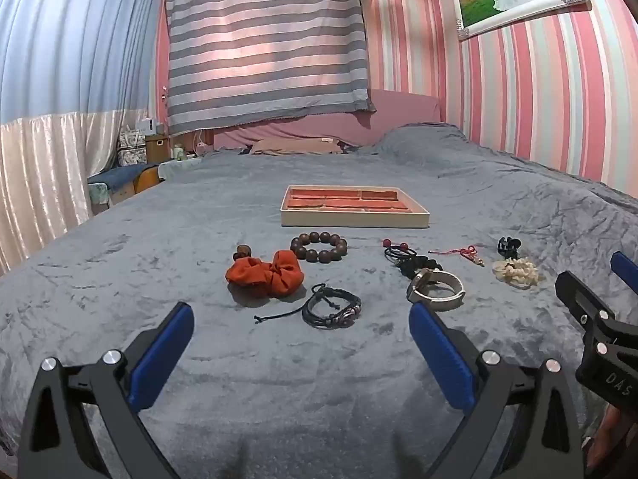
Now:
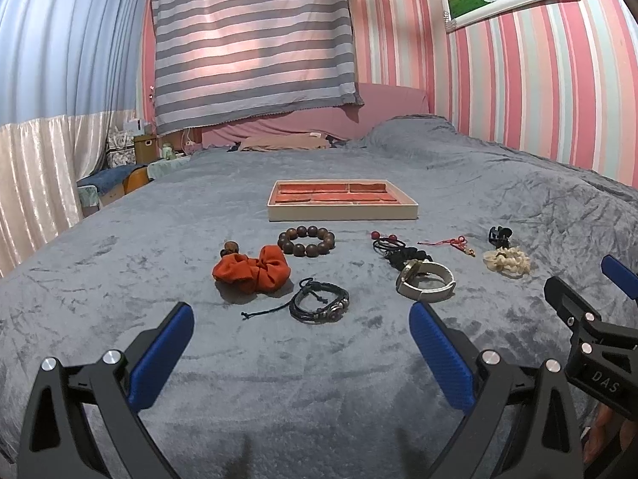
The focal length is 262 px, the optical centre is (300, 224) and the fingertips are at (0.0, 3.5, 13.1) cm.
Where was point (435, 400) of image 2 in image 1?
[444, 405]
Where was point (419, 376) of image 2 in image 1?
[428, 382]
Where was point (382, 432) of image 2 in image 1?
[392, 436]
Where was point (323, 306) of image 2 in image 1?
[336, 312]
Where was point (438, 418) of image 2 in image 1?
[447, 423]
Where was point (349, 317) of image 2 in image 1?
[361, 324]
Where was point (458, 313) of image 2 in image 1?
[468, 321]
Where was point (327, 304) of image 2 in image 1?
[339, 310]
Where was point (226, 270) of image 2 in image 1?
[240, 274]
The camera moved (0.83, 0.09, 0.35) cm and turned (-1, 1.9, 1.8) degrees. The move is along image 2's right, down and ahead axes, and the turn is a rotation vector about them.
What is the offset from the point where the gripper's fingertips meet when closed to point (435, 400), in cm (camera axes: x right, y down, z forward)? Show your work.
Same point in image 1: (444, 405)
Lens distortion: too large to triangulate
Depth: about 16.0 cm
Right of the camera: about 11.3 cm
Down from the camera: about 14.6 cm
From the fingertips = (right, down, depth) - fingertips = (11.3, 14.6, 16.0) - (0.0, 3.5, 13.1) = (11.3, 11.1, 2.9) cm
Would closing now pinch that exact spot? no
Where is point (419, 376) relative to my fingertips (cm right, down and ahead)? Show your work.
Same point in image 1: (428, 382)
Lens distortion: too large to triangulate
Depth: about 18.5 cm
Right of the camera: about 10.5 cm
Down from the camera: about 13.4 cm
From the fingertips = (right, down, depth) - fingertips = (10.5, 13.4, 18.5) - (0.0, 3.5, 13.1) = (10.5, 9.9, 5.4) cm
Would closing now pinch that exact spot? no
